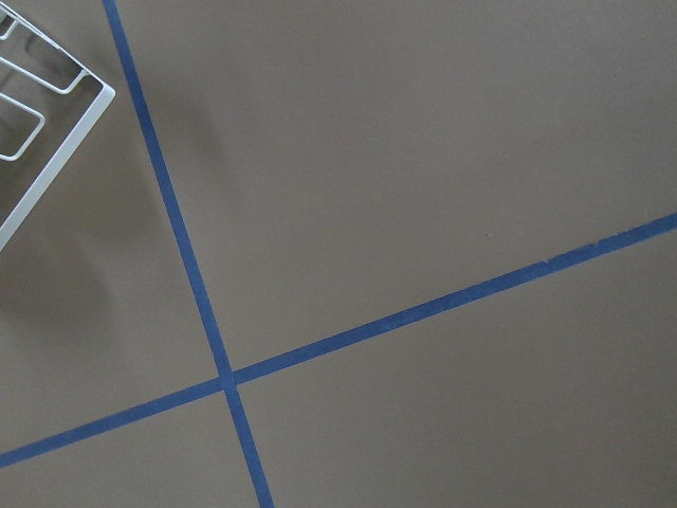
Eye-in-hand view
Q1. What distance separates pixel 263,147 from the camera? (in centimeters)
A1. Around 35.8 centimeters.

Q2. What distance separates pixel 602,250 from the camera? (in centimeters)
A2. Around 31.9 centimeters.

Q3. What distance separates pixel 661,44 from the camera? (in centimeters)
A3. Around 32.3 centimeters.

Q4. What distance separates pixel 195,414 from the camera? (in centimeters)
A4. Around 35.1 centimeters.

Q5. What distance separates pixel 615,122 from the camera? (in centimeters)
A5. Around 32.4 centimeters.

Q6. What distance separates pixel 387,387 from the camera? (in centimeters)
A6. Around 33.2 centimeters.

